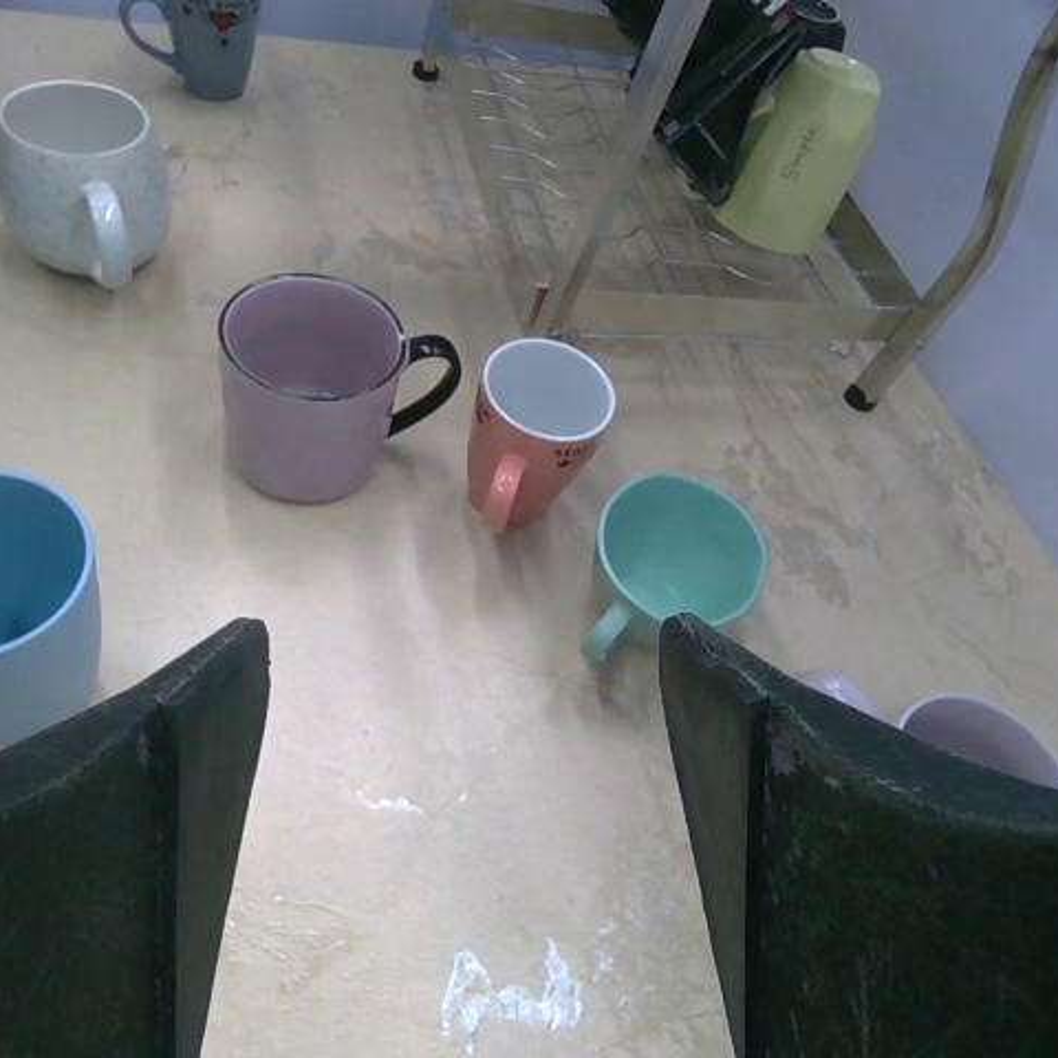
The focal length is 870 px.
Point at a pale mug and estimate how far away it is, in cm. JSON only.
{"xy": [65, 164], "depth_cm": 45.3}
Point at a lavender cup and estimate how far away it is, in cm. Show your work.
Position in the image: (314, 351)
Endpoints: (232, 457), (385, 304)
Apparent span = sqrt((385 - 232)**2 + (457 - 304)**2) = 216 px
Actual span ~ 11.1 cm
Depth = focal length * actual span / apparent span = 870 * 11.1 / 216 = 44.7 cm
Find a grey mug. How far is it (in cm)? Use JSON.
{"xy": [206, 54], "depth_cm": 63.0}
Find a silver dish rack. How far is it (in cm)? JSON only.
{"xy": [530, 93], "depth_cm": 77.5}
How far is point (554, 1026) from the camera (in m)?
0.345
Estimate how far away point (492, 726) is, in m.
0.415
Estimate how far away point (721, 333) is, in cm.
55.4
